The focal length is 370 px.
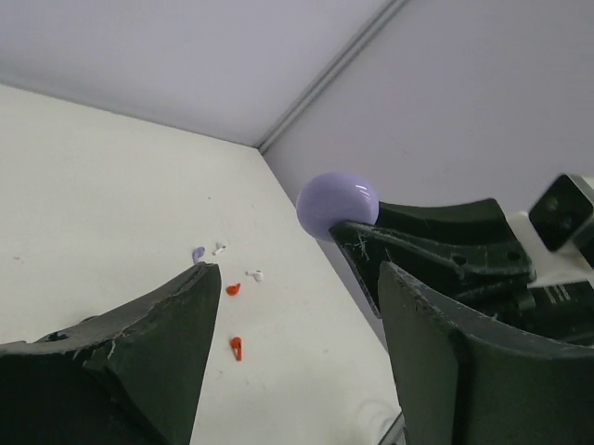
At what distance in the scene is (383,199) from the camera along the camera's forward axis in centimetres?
83.8

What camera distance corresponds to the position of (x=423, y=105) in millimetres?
787

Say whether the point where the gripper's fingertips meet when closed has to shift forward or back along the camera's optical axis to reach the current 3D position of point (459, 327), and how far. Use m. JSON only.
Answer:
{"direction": "back", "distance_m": 0.069}

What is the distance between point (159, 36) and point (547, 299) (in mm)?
645

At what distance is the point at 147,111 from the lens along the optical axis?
0.711 metres

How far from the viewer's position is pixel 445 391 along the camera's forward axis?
0.253ft

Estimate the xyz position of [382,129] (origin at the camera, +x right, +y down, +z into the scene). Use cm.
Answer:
(19.7, -22.3, 83.8)

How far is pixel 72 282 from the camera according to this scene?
1.328ft

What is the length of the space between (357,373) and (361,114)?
57.4cm

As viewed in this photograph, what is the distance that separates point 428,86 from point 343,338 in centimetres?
56.1

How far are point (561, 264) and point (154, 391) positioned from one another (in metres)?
0.248

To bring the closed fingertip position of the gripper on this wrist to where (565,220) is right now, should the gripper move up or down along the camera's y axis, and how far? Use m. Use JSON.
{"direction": "up", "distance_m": 0.022}

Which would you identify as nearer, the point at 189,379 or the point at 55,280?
the point at 189,379

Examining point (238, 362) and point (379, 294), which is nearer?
point (379, 294)

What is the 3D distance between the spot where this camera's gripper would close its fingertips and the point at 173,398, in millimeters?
68

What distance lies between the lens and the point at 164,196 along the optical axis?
23.81 inches

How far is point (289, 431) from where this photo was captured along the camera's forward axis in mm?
484

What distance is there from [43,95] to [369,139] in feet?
2.089

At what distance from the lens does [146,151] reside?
2.104 ft

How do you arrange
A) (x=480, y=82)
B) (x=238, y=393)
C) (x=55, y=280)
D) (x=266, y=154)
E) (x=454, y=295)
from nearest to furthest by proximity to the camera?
(x=454, y=295), (x=55, y=280), (x=238, y=393), (x=480, y=82), (x=266, y=154)

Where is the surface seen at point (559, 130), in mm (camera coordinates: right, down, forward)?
(478, -175, 657)

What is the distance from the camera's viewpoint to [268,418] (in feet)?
1.559

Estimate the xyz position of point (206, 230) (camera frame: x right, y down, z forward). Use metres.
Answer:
(-0.156, 0.007, 0.625)

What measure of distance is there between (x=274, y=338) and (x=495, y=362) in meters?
0.545

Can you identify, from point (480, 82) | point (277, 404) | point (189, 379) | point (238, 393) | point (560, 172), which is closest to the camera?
point (189, 379)

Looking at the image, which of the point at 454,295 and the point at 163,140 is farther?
the point at 163,140

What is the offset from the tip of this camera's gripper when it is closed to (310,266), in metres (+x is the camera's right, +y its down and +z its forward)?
(0.028, 0.070, 0.644)
